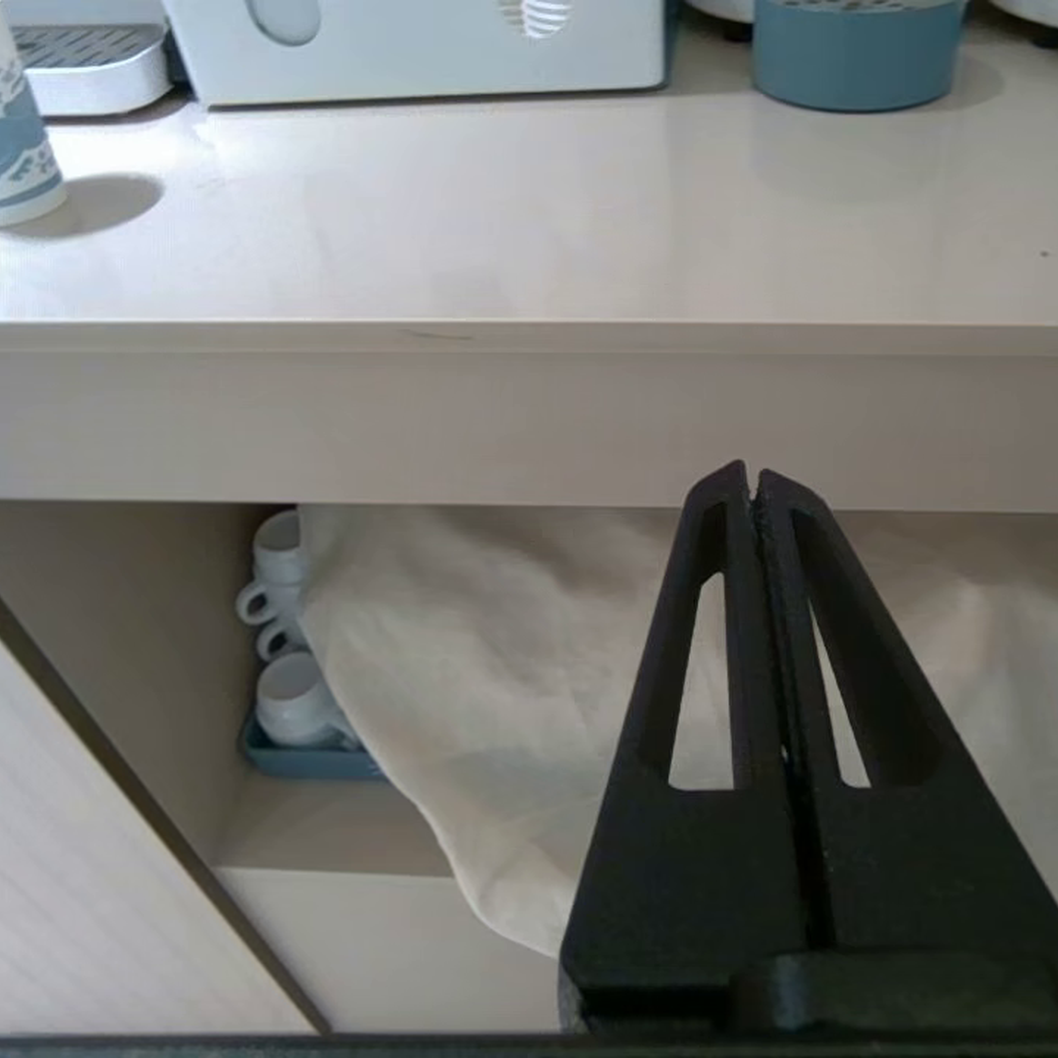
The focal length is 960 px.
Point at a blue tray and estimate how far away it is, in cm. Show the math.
Position in the image: (287, 761)
Edges: (241, 735), (365, 780)
Size in pixels = sqrt((365 - 241)^2 + (780 - 735)^2) = 132 px
Real size ≈ 10.8 cm
Distance from the camera = focal length * real size / size in pixels = 960 * 10.8 / 132 = 78.5 cm
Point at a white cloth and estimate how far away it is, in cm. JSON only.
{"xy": [475, 607], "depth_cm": 70.9}
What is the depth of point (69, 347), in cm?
40.7
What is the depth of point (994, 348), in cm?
37.8
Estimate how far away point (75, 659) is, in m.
0.60
